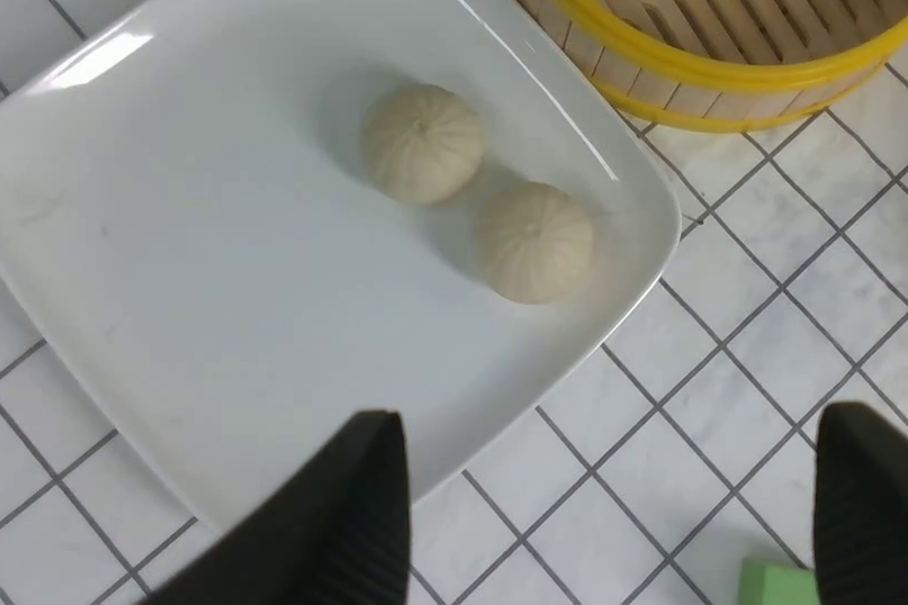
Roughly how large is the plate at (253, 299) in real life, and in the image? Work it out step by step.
Real size ≈ 24.3 cm
Opposite edges: (93, 397), (543, 31)
Apparent size = √((543 − 93)² + (397 − 31)²) = 580 px
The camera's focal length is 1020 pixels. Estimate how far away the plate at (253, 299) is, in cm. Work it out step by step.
Depth = focal length × real size / apparent size = 1020 × 24.3 / 580 = 42.7 cm
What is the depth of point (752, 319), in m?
0.46
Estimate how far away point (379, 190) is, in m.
0.44
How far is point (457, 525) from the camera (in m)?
0.42
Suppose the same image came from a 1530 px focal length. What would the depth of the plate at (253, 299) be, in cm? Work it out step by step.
Depth = focal length × real size / apparent size = 1530 × 24.3 / 580 = 64.1 cm
